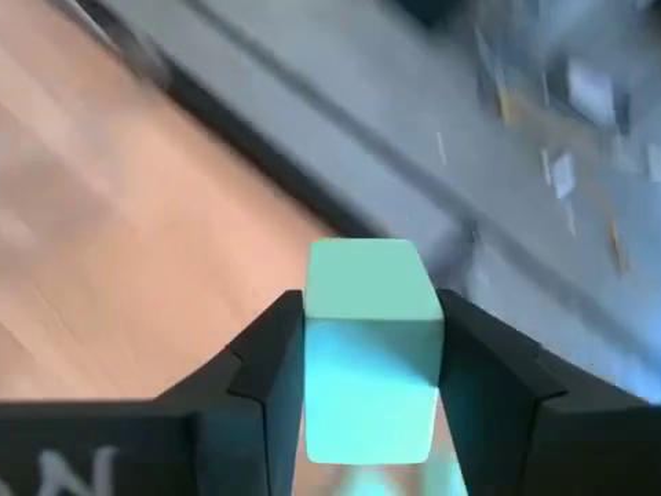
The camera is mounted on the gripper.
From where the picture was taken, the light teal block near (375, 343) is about 9.4 cm away.
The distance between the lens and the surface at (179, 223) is 29.8 cm.
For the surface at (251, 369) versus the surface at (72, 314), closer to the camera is the surface at (251, 369).
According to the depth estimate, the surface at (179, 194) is 31.0 cm from the camera.
